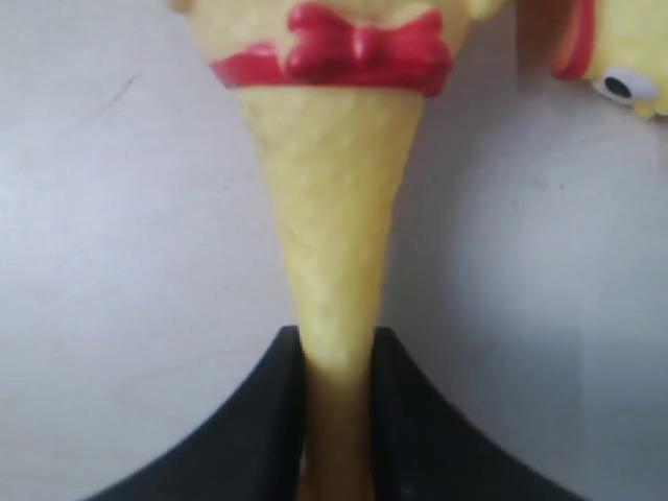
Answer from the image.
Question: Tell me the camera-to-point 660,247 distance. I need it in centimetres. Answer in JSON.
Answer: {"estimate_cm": 13.4}

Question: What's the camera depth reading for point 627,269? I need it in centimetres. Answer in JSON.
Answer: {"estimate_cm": 13.5}

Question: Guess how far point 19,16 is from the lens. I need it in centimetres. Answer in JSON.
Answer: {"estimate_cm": 15.0}

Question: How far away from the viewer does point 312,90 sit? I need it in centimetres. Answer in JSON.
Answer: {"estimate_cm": 8.8}

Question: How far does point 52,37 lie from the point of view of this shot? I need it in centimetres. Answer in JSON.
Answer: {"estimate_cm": 14.9}

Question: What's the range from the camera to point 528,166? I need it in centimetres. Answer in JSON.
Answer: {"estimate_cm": 13.7}

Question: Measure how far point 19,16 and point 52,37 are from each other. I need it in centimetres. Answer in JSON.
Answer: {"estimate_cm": 1.2}

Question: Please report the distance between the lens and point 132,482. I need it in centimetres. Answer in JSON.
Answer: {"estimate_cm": 6.2}

